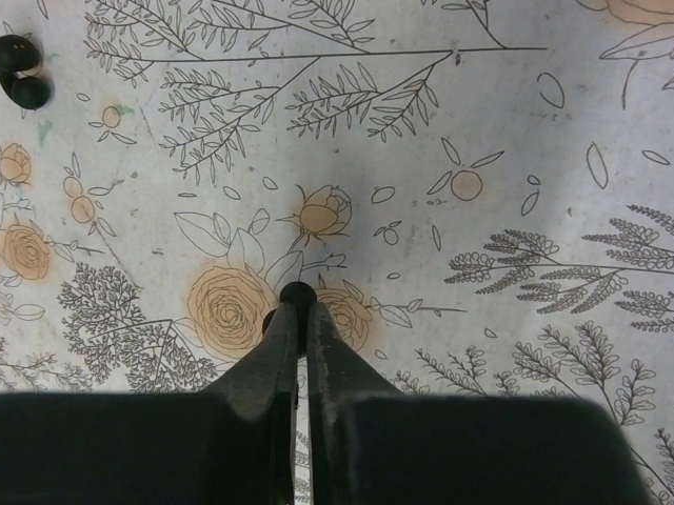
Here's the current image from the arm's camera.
<question>How far away does the point at 215,38 sit from the point where this was shot (m)?</question>
<answer>0.151</answer>
<question>If you measured straight from the point at 282,105 to the point at 215,38 with a ruler, what would you get (m)?</question>
<answer>0.033</answer>
<question>How far do you reckon the point at 238,79 is from the point at 661,251 (m)?</question>
<answer>0.138</answer>
<question>does the point at 404,273 sit closer to the lens than the point at 588,88 does
Yes or no?</question>
<answer>no</answer>
<question>The point at 282,105 is how far from the camera (m)?</question>
<answer>0.150</answer>
<question>Need depth of the point at 238,79 from the camera. (in m)</question>
<answer>0.152</answer>
<question>Tell me how far into the scene the point at 124,163 sits, measured from the camera. (in m)</question>
<answer>0.172</answer>
